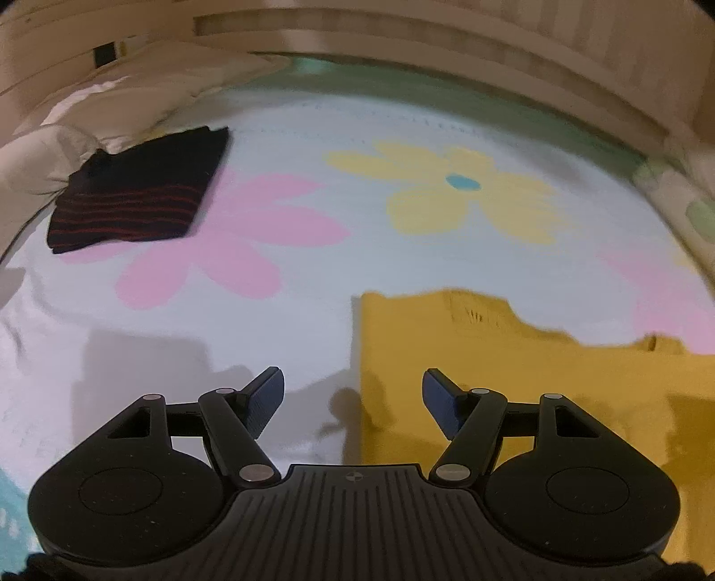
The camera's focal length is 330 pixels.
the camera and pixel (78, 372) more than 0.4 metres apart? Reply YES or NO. NO
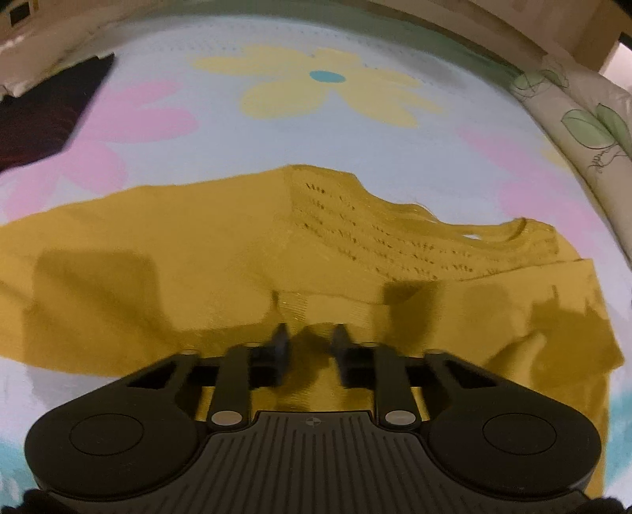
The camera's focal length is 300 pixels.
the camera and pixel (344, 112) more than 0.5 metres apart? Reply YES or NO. NO
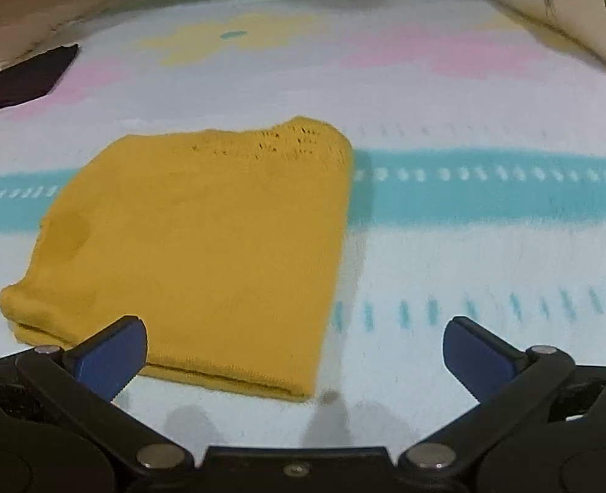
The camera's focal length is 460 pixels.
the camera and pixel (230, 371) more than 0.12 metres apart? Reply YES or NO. YES
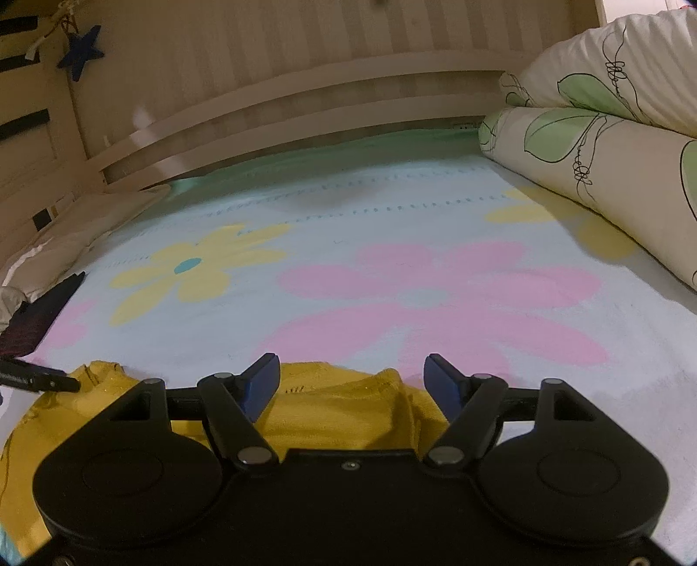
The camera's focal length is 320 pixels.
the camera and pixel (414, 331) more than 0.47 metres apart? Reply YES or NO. NO
